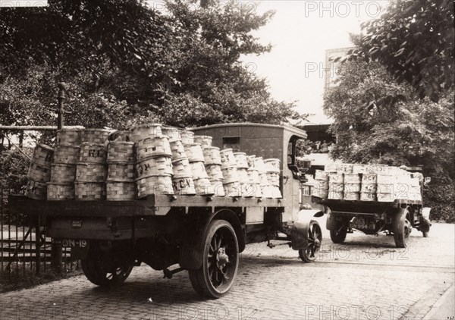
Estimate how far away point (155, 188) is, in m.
4.848
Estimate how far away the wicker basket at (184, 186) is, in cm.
517.6
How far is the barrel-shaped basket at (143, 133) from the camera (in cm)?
506.2
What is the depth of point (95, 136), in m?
5.168
